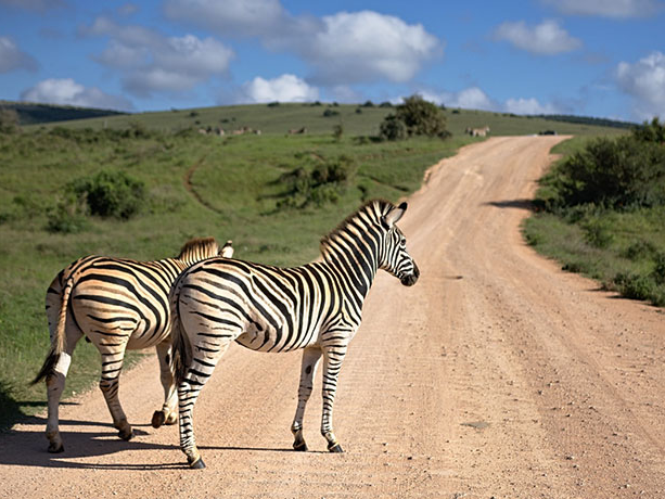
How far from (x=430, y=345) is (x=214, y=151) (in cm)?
4236

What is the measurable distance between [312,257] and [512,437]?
45.8 ft

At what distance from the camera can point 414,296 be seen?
15394 millimetres

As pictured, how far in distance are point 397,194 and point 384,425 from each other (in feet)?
97.2

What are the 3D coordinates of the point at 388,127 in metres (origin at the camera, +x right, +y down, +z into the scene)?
(4.47, -9.65, 53.88)

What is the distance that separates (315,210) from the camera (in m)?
34.2

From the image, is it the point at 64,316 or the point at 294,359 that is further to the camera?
the point at 294,359

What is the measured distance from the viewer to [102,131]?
218 feet

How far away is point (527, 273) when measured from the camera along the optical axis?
59.2 ft

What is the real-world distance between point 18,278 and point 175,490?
13.6m

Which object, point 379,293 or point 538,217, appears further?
point 538,217

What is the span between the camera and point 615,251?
22090mm

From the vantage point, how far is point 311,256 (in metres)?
20.6

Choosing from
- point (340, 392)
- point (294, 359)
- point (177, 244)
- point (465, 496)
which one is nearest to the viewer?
point (465, 496)

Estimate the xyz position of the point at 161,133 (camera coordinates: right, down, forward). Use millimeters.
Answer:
(-16302, -11001, 65554)

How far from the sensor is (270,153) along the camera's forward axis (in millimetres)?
48194

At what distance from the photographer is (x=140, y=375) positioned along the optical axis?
9.60 meters

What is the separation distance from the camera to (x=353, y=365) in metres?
9.81

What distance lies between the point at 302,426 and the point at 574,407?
329cm

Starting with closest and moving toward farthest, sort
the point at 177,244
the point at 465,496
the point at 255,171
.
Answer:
the point at 465,496
the point at 177,244
the point at 255,171

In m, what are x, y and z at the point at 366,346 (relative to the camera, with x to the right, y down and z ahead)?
(0.54, 1.56, 10.94)

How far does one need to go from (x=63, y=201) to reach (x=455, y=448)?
99.0 feet

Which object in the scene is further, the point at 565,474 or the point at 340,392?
the point at 340,392
